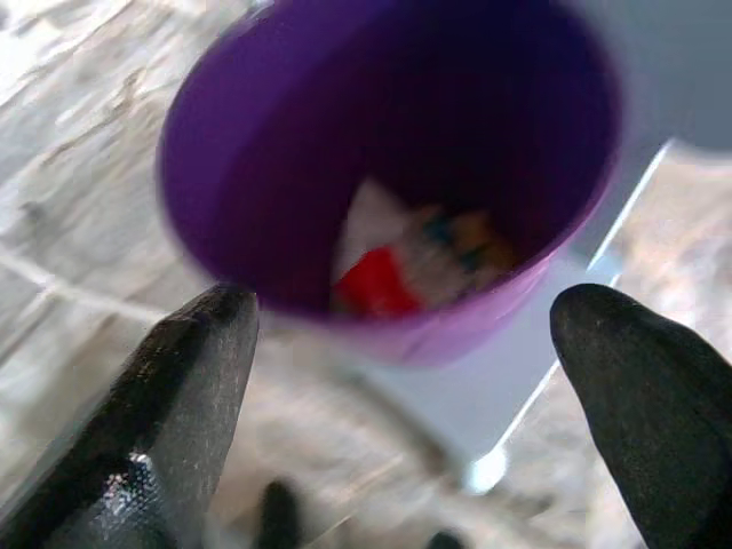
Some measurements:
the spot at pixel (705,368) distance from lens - 6.4 cm.
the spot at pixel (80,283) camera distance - 104.2 cm.
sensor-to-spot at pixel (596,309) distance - 8.6 cm.
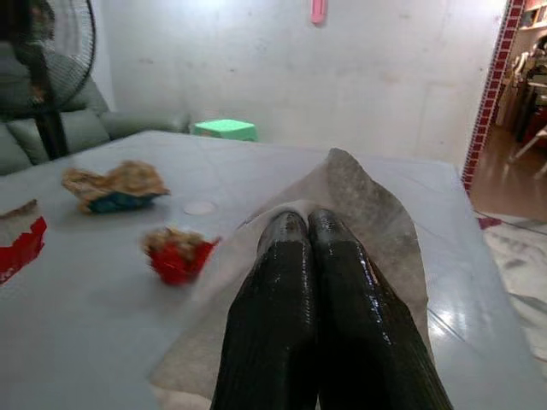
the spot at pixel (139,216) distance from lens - 47.6 cm.
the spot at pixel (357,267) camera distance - 6.6 cm.
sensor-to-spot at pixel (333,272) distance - 6.6 cm.
